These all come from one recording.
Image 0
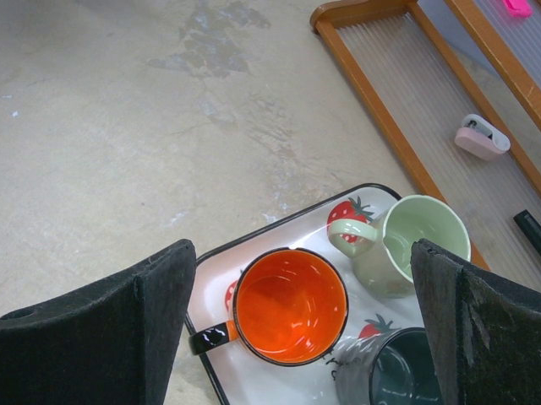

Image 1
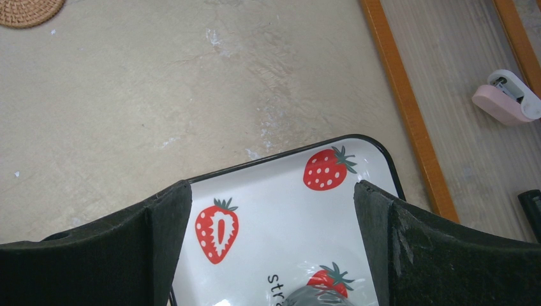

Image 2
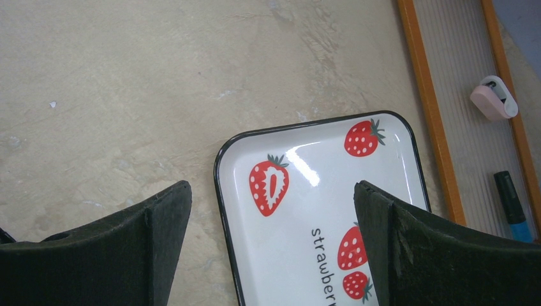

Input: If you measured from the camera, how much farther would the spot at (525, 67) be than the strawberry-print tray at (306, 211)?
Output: about 6.0 in
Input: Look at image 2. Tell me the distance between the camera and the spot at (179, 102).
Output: about 11.5 in
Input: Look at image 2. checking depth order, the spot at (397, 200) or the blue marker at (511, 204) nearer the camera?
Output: the spot at (397, 200)
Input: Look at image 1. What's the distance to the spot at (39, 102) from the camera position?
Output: about 12.0 in
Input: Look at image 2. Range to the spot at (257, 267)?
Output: about 11.6 in
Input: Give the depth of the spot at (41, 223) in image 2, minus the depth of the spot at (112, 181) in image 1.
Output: -2.2 in
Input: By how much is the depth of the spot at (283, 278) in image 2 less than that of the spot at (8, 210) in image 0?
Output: 1.8 in
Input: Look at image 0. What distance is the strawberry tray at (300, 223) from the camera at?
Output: about 15.1 in
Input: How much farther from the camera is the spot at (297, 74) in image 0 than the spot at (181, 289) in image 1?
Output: 7.4 in
